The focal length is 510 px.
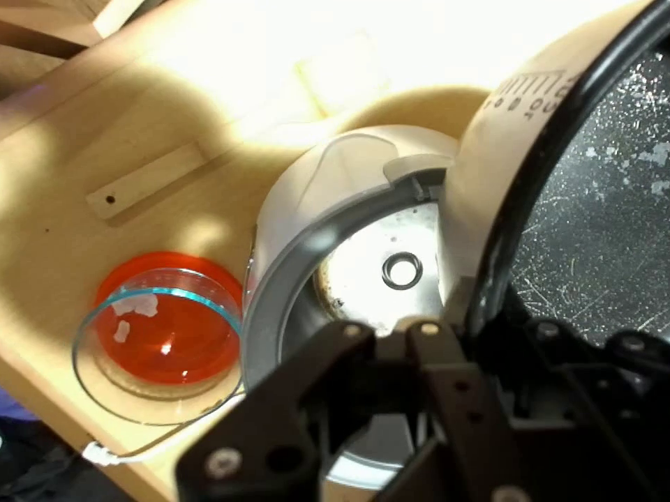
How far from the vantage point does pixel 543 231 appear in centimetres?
21.4

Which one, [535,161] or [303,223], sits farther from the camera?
[303,223]

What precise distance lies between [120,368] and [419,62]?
45.0cm

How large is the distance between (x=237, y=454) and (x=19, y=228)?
0.505m

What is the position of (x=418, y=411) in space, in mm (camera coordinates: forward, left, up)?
(113, -19, -36)

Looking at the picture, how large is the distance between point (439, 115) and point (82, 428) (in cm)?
53.5

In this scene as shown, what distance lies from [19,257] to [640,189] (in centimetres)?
53.1

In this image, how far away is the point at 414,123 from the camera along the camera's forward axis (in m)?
0.505

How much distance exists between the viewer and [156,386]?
595 millimetres

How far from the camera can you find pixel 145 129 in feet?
1.585

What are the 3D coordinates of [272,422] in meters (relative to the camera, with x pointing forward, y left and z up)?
(0.095, 0.011, -0.031)

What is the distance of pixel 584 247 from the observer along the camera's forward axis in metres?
0.216

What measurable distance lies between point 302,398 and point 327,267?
1.244ft

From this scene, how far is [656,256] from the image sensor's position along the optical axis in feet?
0.711

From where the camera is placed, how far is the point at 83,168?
49.2 cm

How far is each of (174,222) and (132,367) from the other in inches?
6.84

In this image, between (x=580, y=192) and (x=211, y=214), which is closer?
(x=580, y=192)

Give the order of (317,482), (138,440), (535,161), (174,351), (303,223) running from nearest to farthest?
1. (317,482)
2. (535,161)
3. (303,223)
4. (174,351)
5. (138,440)

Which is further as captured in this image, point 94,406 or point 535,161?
point 94,406

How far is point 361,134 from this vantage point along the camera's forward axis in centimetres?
46.1

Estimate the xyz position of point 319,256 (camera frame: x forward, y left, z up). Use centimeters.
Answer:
(32.3, 0.9, -0.4)

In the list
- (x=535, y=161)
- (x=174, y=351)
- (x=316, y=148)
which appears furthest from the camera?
(x=174, y=351)

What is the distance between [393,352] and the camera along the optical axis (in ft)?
0.382
